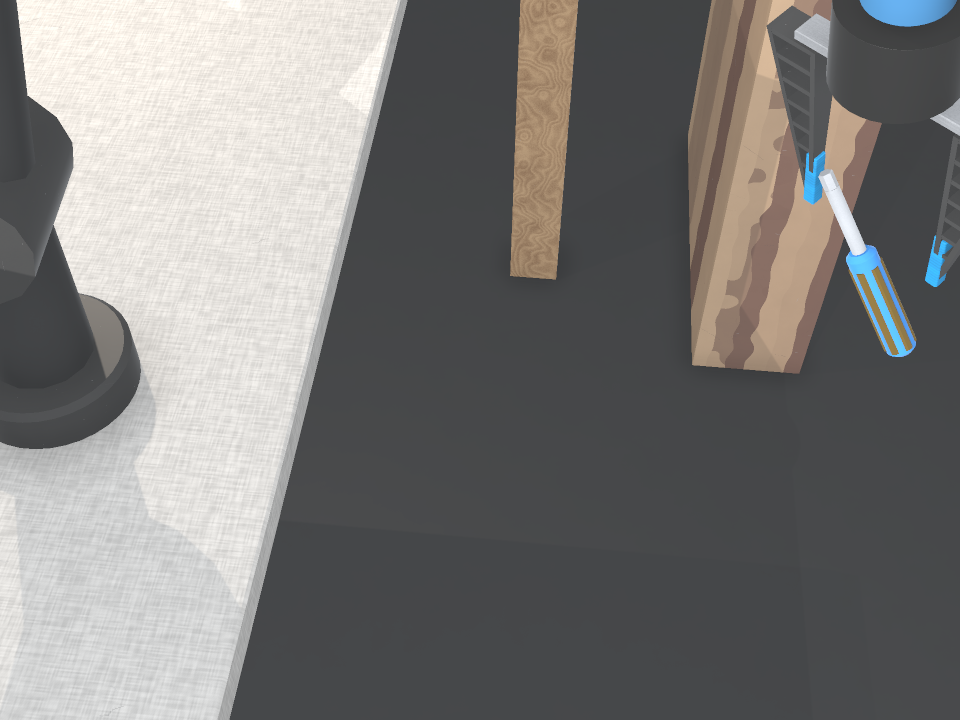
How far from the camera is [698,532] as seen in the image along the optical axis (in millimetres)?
1694

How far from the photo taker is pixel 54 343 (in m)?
0.710

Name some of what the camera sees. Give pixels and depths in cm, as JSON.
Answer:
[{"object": "screwdriver", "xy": [871, 278], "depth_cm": 68.8}]

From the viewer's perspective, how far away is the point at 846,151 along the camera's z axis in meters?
1.542

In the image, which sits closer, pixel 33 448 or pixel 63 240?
pixel 33 448

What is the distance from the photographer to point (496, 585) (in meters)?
1.637

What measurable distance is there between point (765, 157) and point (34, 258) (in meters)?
1.136

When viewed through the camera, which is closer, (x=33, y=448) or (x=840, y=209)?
(x=840, y=209)

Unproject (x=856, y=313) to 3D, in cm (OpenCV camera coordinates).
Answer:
(62.2, -7.7, 197.0)

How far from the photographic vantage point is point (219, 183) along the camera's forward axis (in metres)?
0.905

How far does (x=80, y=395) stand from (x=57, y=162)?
147 mm

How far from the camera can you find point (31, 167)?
0.634m

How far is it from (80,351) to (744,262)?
116.7 cm

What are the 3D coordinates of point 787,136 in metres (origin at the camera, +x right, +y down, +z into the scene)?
(0.395, -0.287, 1.533)

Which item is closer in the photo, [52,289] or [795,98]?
[795,98]

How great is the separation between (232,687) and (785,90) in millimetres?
441

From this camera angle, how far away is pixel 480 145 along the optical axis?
7.354 ft

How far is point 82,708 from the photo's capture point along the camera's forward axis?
0.634m
